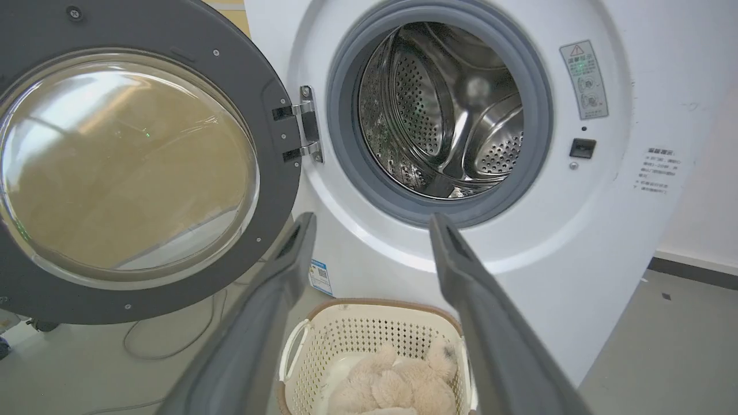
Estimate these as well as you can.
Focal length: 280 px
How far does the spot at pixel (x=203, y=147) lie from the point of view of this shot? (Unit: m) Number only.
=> 0.391
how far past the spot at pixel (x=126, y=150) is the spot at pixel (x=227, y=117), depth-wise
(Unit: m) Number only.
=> 0.060
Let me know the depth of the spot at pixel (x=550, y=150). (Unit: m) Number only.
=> 0.340
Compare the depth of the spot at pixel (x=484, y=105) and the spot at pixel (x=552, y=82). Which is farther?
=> spot at pixel (x=484, y=105)
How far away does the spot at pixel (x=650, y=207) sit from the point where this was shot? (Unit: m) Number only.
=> 0.292
